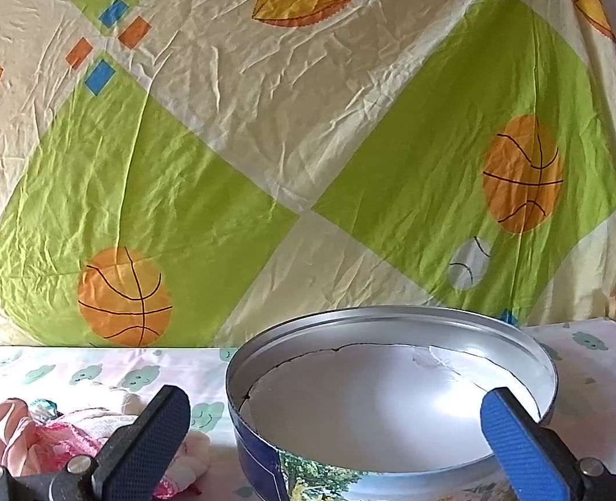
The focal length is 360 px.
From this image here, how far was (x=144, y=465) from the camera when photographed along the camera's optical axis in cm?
7.1

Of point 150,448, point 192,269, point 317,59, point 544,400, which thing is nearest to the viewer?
point 150,448

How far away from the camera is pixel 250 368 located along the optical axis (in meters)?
0.32

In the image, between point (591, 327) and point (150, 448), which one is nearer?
point (150, 448)

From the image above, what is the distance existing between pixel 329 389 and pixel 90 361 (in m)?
0.36

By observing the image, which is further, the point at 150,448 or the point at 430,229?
the point at 430,229

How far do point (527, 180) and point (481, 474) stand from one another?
1.336 ft

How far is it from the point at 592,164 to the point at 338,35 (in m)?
0.40

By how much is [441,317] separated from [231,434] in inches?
10.06

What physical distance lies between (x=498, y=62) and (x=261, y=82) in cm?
31.9

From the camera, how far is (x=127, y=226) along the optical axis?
0.40 metres

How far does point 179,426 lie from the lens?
9.3cm

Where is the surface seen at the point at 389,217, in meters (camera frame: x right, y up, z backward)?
(0.102, 0.042, -0.437)

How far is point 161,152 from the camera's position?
389 mm

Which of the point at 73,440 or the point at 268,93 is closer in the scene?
the point at 73,440

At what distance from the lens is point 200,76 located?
37.6 cm

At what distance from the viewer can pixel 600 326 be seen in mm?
399

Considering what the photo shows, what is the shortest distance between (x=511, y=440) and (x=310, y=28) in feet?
1.45

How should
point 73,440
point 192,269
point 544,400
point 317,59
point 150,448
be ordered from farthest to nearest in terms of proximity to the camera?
point 192,269, point 317,59, point 544,400, point 73,440, point 150,448

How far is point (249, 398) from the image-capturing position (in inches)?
12.05

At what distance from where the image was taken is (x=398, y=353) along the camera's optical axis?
388 millimetres

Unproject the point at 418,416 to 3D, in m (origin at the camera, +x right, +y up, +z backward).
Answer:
(0.096, -0.145, -0.276)

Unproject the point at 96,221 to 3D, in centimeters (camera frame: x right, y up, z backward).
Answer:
(-27.4, 4.4, -40.0)
